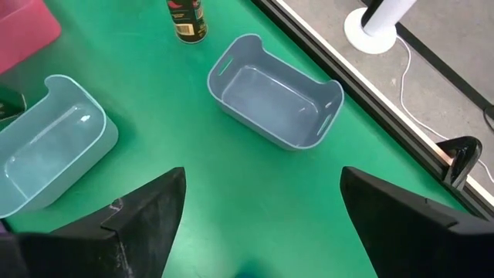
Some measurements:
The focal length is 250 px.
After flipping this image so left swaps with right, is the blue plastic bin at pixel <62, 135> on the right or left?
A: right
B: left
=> A
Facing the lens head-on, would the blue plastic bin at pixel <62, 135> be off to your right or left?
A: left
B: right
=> B
